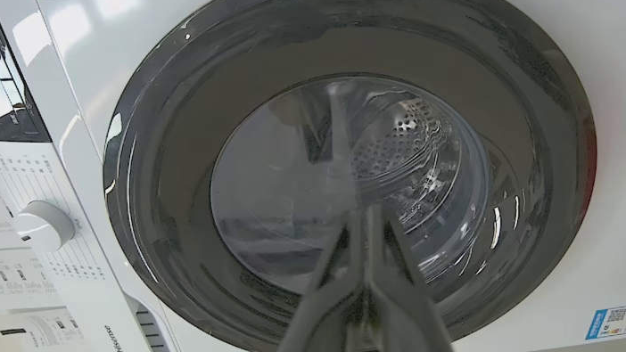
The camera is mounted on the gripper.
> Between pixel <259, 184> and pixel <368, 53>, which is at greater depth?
pixel <259, 184>
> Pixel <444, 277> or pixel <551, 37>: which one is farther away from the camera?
pixel <444, 277>
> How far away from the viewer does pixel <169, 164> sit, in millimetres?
about 461 millimeters
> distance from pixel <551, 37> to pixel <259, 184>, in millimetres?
about 344 millimeters
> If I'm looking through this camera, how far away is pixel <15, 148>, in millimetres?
about 535 millimeters
